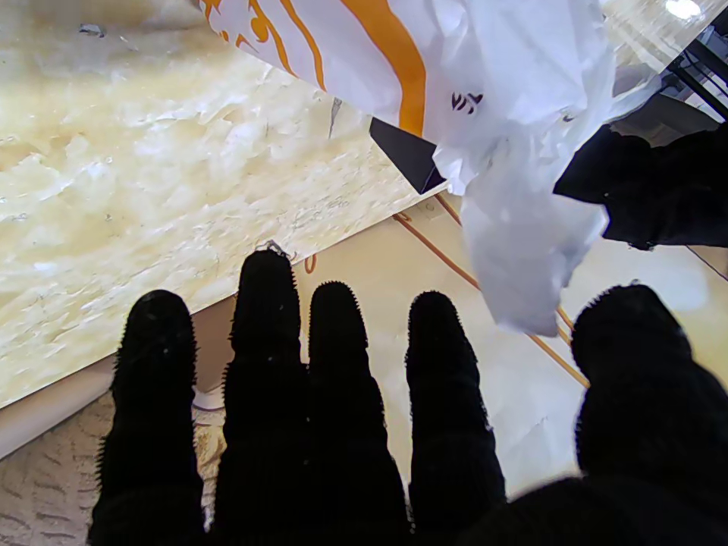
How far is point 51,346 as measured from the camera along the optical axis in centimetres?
35.7

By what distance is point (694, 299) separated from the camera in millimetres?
621

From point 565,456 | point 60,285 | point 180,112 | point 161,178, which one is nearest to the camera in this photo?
point 180,112

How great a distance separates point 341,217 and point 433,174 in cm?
19.0

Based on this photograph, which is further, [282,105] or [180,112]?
[282,105]

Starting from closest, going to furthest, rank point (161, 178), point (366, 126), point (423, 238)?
point (161, 178), point (366, 126), point (423, 238)

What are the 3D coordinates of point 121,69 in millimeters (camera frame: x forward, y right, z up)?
(196, -113, 95)

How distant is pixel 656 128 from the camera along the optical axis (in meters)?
0.858

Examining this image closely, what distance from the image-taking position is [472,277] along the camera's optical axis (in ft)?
1.977

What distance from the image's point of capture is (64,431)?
0.371 metres

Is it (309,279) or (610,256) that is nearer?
(309,279)

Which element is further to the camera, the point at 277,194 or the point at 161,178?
the point at 277,194

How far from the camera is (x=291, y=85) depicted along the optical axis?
26.8cm

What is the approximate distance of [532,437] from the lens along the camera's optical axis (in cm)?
51.4

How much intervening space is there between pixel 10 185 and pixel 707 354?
2.613ft

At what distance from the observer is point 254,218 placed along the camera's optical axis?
15.01 inches

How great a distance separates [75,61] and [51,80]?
0.51 inches

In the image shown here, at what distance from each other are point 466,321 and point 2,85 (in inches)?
20.03

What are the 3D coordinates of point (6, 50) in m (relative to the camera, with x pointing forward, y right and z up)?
(0.163, -0.139, 0.087)

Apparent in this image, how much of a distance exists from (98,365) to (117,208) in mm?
233

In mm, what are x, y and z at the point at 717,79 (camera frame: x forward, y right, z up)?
(1171, 1048, 573)

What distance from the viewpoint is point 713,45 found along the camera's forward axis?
3.933 feet

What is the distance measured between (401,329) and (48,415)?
1.214ft
